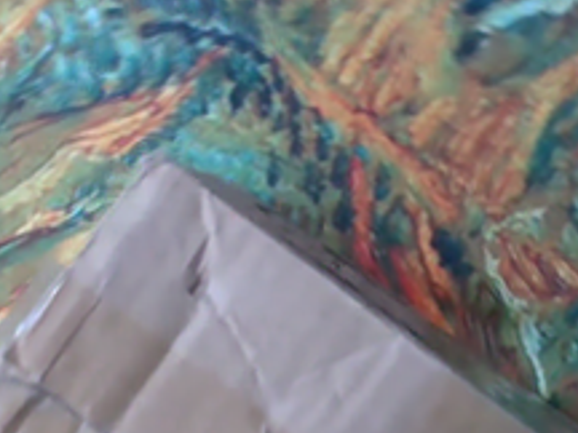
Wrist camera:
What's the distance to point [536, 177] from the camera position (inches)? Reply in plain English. Point [536, 177] sits 15.8 in from the camera.
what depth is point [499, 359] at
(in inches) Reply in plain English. The scene depth at point [499, 359] is 15.9 in.
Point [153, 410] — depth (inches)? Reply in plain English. The depth of point [153, 410] is 10.2 in.
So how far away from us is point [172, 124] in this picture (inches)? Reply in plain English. Looking through the camera, point [172, 124] is about 16.0 in away.
